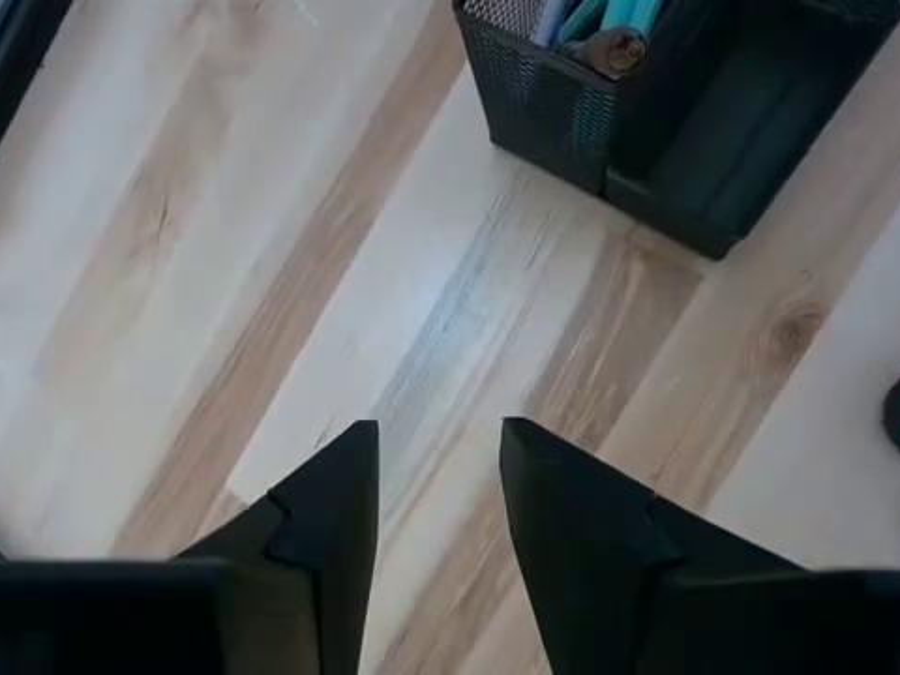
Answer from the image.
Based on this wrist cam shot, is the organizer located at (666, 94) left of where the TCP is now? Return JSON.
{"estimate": false}
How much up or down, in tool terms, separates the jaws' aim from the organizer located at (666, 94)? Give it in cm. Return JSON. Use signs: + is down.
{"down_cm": -7}
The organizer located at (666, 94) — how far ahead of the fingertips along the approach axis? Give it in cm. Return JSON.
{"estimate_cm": 14}
